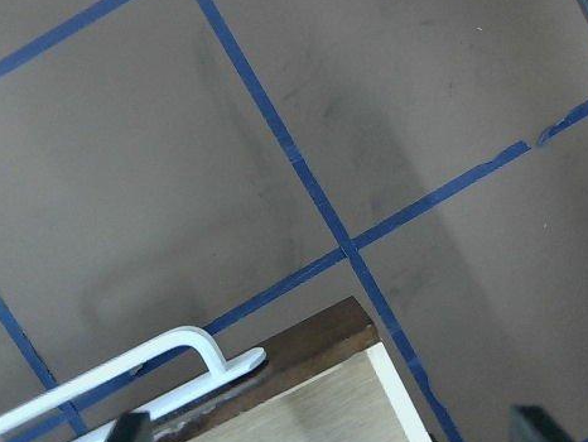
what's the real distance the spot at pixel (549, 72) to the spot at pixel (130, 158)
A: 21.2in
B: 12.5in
B
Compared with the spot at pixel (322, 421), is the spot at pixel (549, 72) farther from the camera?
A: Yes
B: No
A
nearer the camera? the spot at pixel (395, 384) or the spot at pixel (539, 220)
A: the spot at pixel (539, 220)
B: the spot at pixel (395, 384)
B
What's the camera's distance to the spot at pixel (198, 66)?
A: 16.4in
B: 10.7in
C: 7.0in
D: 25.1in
A
